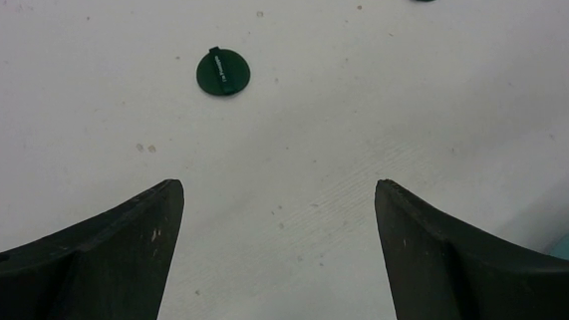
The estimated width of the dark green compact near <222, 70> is 0.05 metres.
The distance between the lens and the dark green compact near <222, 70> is 0.37 metres.
